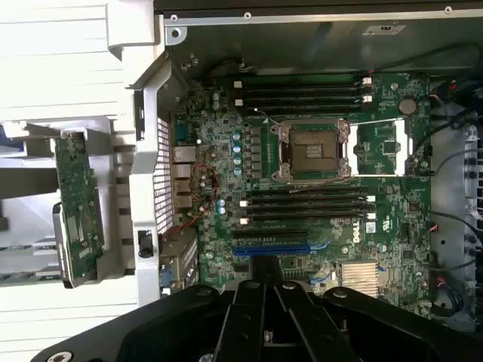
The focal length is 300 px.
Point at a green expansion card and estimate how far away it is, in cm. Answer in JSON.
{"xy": [78, 225], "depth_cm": 31.8}
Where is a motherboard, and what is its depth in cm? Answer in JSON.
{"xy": [292, 165], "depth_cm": 35.5}
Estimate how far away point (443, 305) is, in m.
0.36
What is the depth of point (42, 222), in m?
0.37
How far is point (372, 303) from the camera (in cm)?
9.8
